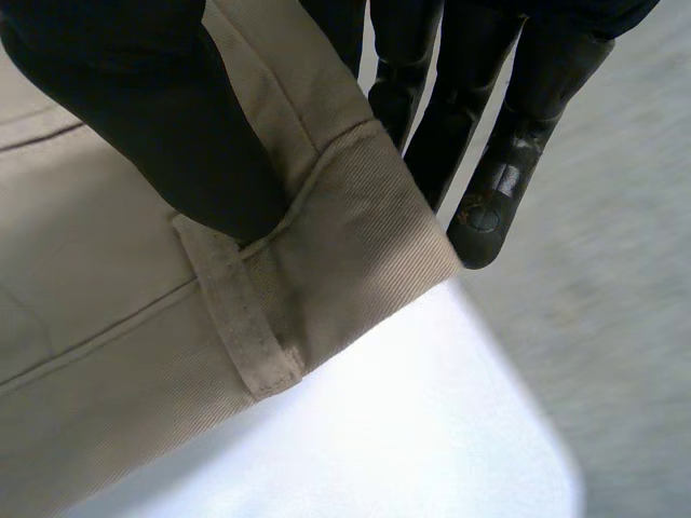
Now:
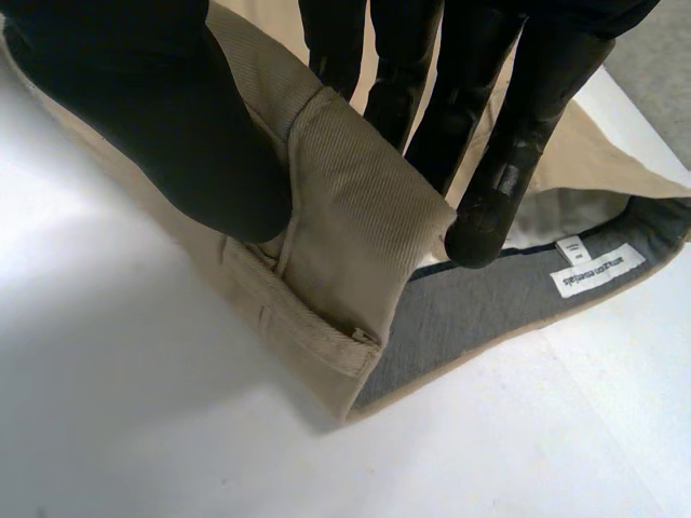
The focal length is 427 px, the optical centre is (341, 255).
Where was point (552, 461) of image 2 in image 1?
out of view
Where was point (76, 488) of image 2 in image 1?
out of view
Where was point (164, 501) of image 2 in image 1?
out of view
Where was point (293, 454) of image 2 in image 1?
out of view
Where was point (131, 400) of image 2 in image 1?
out of view
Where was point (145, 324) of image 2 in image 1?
out of view
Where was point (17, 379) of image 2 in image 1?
out of view
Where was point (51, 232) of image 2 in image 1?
out of view
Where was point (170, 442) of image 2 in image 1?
out of view
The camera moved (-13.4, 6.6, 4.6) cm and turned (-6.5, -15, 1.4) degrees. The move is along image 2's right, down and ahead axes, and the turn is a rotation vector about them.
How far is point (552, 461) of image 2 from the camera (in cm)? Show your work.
Same point in image 1: out of view, so can't triangulate
Depth ~ 19.8 cm
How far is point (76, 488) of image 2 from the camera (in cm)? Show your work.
Same point in image 1: out of view, so can't triangulate
Depth ~ 11.4 cm
